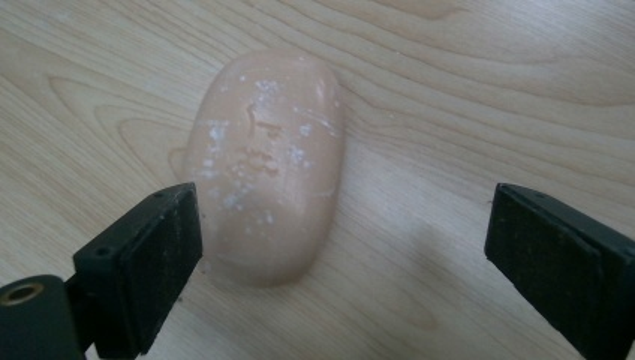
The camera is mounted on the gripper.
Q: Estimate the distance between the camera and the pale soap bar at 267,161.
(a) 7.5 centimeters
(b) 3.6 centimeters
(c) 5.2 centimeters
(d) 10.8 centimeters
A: (d)
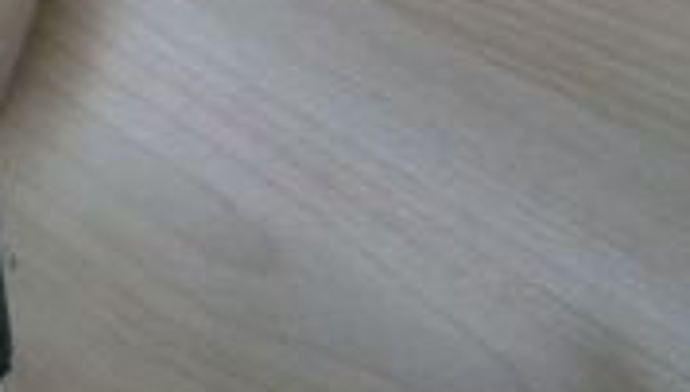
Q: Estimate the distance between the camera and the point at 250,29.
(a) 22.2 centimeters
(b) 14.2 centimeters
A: (b)
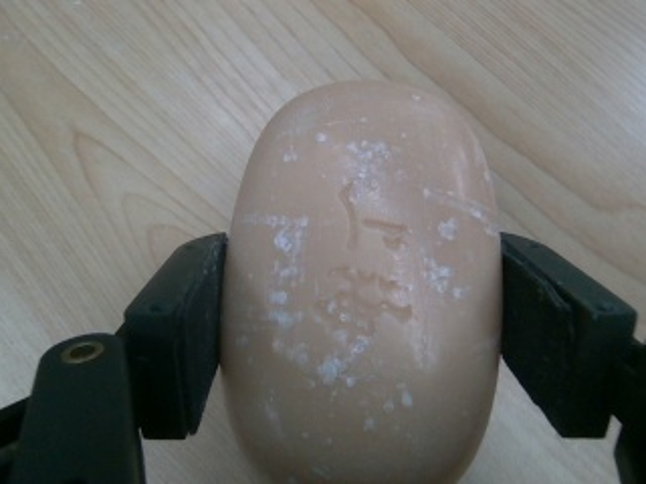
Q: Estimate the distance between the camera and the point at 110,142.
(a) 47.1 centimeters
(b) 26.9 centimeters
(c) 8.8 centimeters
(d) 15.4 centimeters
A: (d)
